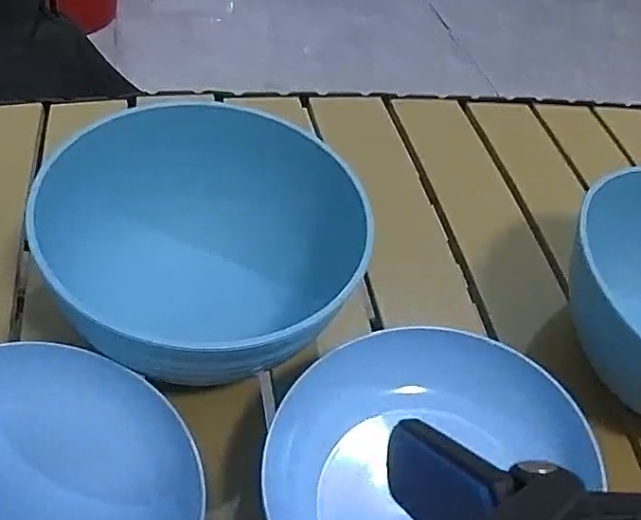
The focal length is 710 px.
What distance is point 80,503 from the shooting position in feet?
0.849

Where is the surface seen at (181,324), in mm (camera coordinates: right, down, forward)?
(-65, 31, 329)

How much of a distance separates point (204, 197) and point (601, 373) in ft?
0.695

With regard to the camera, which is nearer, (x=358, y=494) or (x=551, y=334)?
(x=358, y=494)

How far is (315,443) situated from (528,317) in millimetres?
147

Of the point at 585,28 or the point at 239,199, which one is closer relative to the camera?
the point at 239,199

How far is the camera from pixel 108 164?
32.2 cm

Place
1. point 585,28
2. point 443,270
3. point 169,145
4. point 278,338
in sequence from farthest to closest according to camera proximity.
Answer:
point 585,28 > point 443,270 > point 169,145 > point 278,338

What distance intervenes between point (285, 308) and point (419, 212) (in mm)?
116

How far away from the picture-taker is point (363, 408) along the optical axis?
0.299 m

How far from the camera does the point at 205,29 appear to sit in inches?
59.24

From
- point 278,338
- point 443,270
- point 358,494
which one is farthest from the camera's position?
point 443,270

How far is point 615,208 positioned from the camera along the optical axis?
1.141 feet

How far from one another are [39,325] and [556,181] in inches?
13.02

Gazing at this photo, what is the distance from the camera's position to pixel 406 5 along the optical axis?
1711 mm

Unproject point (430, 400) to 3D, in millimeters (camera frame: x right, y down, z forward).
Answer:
(50, 61, 309)

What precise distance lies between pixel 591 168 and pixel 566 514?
423 mm

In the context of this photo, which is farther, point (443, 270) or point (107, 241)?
point (443, 270)

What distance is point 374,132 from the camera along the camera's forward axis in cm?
46.0

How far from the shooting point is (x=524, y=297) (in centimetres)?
37.6

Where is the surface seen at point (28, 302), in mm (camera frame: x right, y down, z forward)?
(-142, 21, 327)

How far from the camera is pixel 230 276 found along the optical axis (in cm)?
35.2

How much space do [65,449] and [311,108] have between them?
0.289 meters
